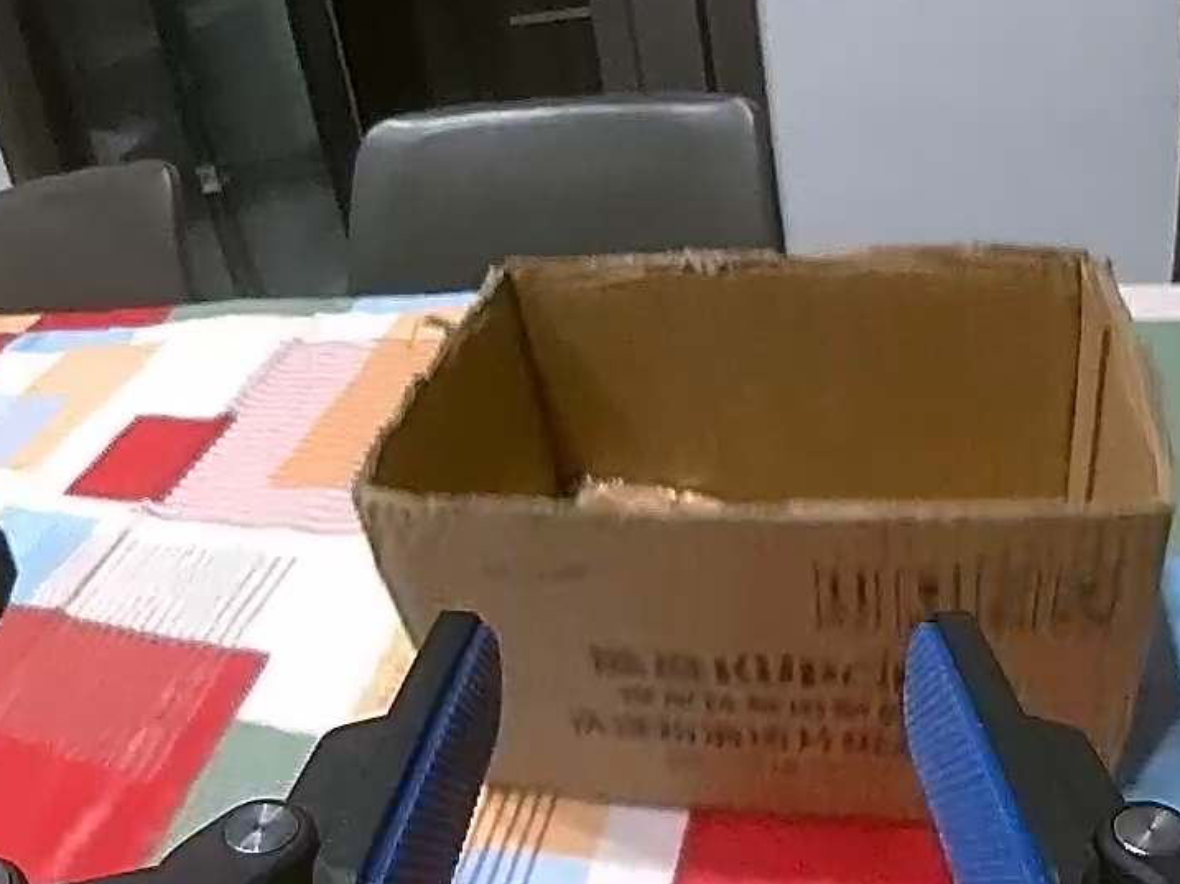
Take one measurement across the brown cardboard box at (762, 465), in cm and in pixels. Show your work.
True size ≈ 20.3 cm
Edges: (758, 253), (771, 809)
Size in the image = √((771 − 758)² + (809 − 253)²) = 556 px
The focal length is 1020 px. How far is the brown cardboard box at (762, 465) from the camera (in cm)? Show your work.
Distance = focal length × true size / size in the image = 1020 × 20.3 / 556 = 37.2 cm
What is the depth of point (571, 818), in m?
0.348
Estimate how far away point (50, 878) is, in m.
0.325
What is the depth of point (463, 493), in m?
0.359
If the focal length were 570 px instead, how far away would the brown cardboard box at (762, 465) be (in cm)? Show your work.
Distance = focal length × true size / size in the image = 570 × 20.3 / 556 = 20.8 cm
